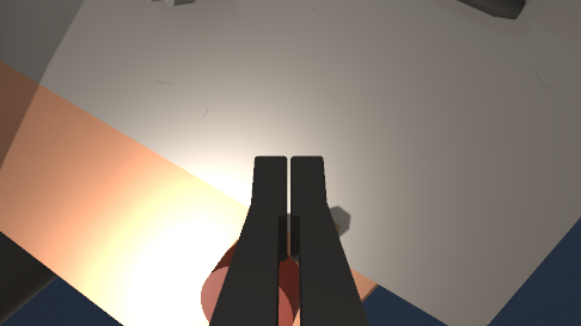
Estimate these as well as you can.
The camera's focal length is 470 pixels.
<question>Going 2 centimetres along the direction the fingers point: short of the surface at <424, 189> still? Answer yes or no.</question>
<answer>Yes.</answer>
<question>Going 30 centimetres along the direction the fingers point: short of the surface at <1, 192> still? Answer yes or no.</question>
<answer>No.</answer>
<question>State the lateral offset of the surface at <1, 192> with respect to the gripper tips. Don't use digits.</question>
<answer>Seventeen centimetres to the left.</answer>
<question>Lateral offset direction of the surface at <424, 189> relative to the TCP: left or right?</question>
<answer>Right.</answer>
